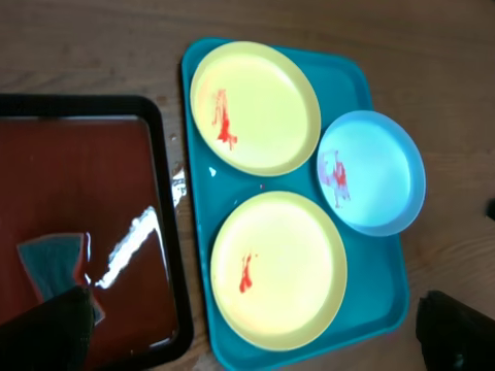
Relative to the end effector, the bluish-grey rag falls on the left.
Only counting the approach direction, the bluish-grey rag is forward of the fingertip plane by 16.4 centimeters.
